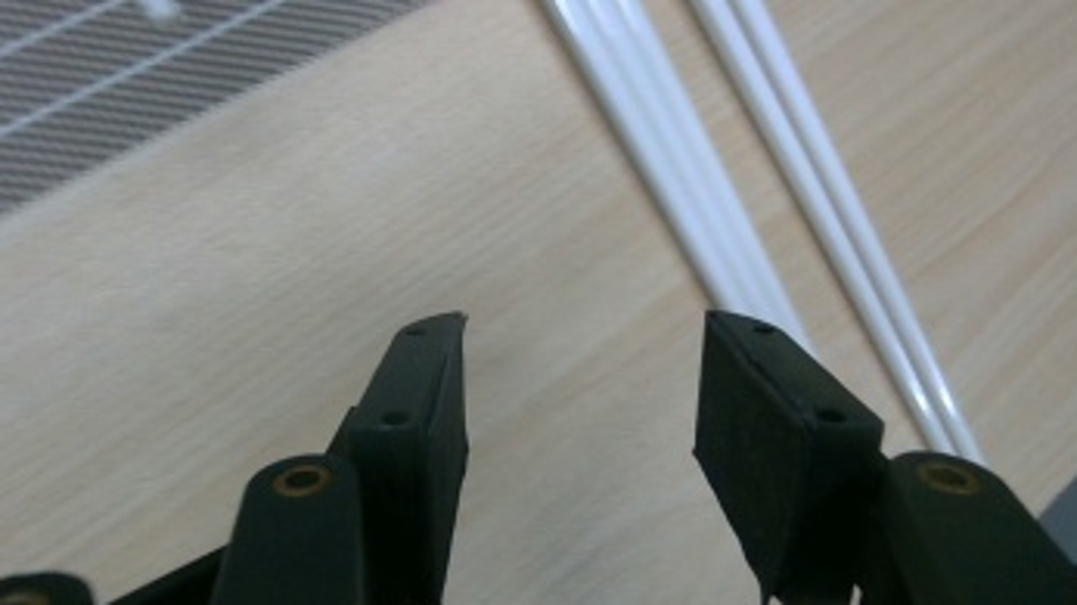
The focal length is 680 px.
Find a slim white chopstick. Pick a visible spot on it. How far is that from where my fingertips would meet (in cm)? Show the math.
Where the fingertips would meet: pixel (591, 367), depth: about 11.4 cm
Slim white chopstick: pixel (786, 128), depth: about 16.3 cm
Forward = object depth - fingertip depth = 16.3 - 11.4 = 4.9 cm
Right of the fingertips: about 5.2 cm
Down from the fingertips: about -5.5 cm
Total distance = sqrt(forward^2 + right^2 + down^2) = sqrt(4.9^2 + 5.2^2 + (-5.5)^2) = 9.0 cm
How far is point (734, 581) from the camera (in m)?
0.157
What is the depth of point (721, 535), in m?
0.157
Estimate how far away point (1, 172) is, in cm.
12.1
